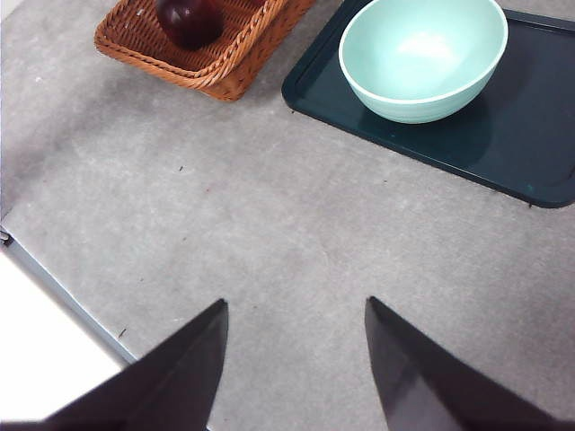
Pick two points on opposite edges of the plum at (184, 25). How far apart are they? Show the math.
Real span ~ 6.5 cm
Opposite edges: (160, 25), (223, 25)
Span in the image = 223 - 160 = 63 px
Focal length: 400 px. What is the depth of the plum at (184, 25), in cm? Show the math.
Depth = focal length * real span / span in the image = 400 * 6.5 / 63 = 41.3 cm
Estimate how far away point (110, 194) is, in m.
0.41
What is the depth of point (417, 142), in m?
0.33
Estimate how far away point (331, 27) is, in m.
0.41
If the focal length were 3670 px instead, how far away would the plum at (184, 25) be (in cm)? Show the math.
Depth = focal length * real span / span in the image = 3670 * 6.5 / 63 = 378.7 cm
